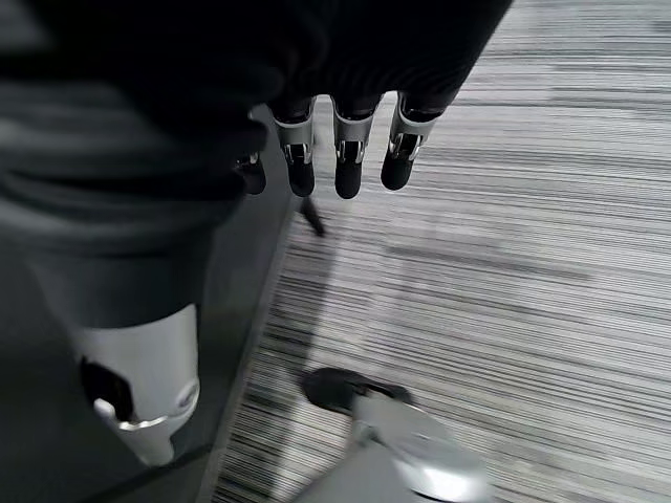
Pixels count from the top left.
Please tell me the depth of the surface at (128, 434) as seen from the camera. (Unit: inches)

3.3 inches.

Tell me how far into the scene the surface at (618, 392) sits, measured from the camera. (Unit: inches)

20.0 inches.

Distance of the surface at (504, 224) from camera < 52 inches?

Yes.

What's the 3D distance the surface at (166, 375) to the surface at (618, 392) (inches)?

26.8 inches.

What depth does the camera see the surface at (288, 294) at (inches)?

26.2 inches.

